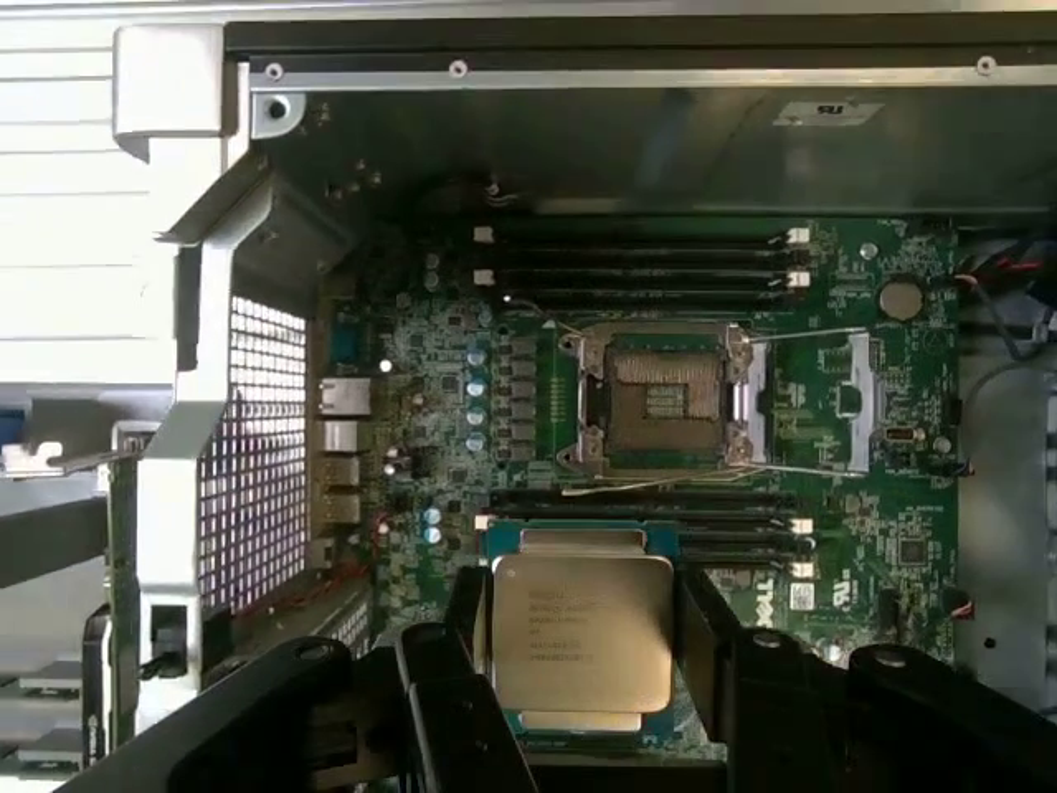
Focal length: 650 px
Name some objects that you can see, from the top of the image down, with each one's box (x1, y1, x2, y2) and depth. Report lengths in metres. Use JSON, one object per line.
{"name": "green computer motherboard", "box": [319, 218, 958, 664], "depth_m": 0.317}
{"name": "black RAM slot", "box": [494, 226, 789, 256], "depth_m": 0.323}
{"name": "black RAM slot", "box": [495, 271, 786, 294], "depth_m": 0.318}
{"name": "black RAM slot", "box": [504, 291, 788, 312], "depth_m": 0.318}
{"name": "metal CPU socket", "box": [557, 321, 763, 479], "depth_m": 0.321}
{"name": "black RAM slot", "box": [489, 487, 796, 510], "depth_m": 0.320}
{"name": "black RAM slot", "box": [679, 510, 788, 535], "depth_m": 0.318}
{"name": "black RAM slot", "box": [679, 524, 798, 548], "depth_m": 0.316}
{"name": "black RAM slot", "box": [680, 539, 804, 562], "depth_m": 0.314}
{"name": "black RAM slot", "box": [680, 548, 793, 570], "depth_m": 0.319}
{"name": "metal CPU socket", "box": [492, 553, 674, 714], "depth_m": 0.140}

